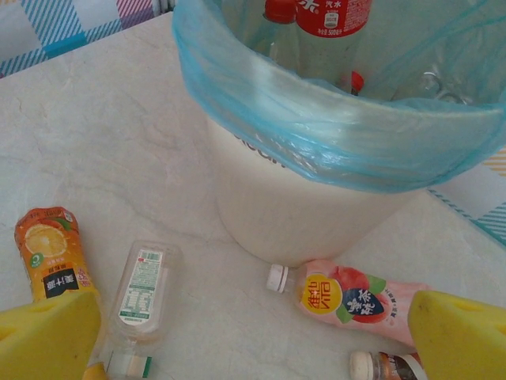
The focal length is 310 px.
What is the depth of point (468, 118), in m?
0.149
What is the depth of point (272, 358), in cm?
35.2
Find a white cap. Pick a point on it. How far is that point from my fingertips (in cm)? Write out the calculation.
Where the fingertips would meet: pixel (254, 308), depth ~ 9.3 cm
White cap: pixel (278, 273), depth ~ 35.7 cm
Forward = object depth - fingertip depth = 35.7 - 9.3 = 26.4 cm
Right of the fingertips ~ 3.2 cm
Down from the fingertips ~ 5.9 cm
Total distance = sqrt(forward**2 + right**2 + down**2) = sqrt(26.4**2 + 3.2**2 + 5.9**2) = 27.2 cm
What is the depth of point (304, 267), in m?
0.362
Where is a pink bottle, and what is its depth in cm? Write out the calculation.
Pixel: (341, 296)
Edge pixels: (337, 326), (353, 268)
Span in pixels = sqrt((353 - 337)**2 + (326 - 268)**2) = 60 px
Actual span ~ 6.6 cm
Depth = focal length * actual span / span in pixels = 310 * 6.6 / 60 = 34.1 cm
